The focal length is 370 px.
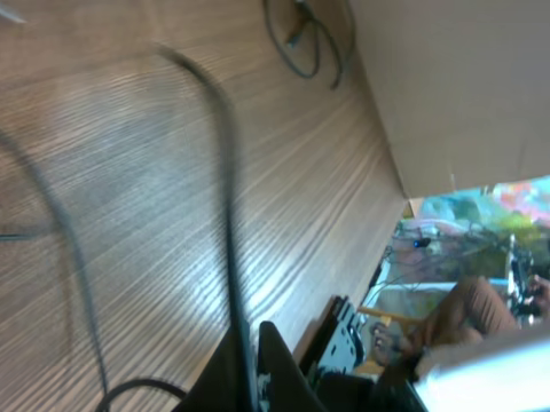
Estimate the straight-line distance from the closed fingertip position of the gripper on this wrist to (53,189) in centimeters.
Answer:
23.5

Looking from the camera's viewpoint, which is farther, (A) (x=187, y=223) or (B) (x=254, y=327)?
(B) (x=254, y=327)

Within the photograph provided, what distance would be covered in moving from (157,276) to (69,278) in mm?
76

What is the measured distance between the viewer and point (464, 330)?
1495mm

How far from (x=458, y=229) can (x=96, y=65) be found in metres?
2.355

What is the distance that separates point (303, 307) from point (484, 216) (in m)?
2.100

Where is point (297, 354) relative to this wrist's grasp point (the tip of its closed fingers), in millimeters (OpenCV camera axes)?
(33, 152, 372)

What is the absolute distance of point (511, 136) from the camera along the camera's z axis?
69.8cm

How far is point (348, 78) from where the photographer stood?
692 millimetres

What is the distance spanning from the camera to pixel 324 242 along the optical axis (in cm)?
55.0

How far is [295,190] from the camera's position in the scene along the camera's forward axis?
50.8cm

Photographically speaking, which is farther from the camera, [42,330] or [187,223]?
[187,223]

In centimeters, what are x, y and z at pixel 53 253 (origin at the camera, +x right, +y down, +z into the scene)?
(-16.0, 3.4, 25.8)

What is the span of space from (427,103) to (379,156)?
0.135 m

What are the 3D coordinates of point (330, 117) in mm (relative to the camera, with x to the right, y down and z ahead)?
(90, -146, 615)

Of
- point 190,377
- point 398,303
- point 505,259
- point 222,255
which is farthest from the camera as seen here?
point 398,303

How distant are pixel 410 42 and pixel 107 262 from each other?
2.183 feet

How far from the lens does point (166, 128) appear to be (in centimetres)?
35.1

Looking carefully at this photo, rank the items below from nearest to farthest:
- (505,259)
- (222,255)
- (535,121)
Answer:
(222,255)
(535,121)
(505,259)

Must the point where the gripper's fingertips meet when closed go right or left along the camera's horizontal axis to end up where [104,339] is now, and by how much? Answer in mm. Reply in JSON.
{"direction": "left", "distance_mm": 126}

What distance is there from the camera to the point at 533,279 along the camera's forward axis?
178.4 cm

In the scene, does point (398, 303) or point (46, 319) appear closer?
point (46, 319)

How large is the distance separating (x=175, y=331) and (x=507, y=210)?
2.302 metres

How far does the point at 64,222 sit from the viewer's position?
0.877 feet

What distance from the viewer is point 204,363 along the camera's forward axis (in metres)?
0.352

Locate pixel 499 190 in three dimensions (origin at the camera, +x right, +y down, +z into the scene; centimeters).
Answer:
(125.9, -8.7, 214.3)

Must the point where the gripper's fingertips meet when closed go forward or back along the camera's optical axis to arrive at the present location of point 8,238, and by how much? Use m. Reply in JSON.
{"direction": "forward", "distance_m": 0.142}
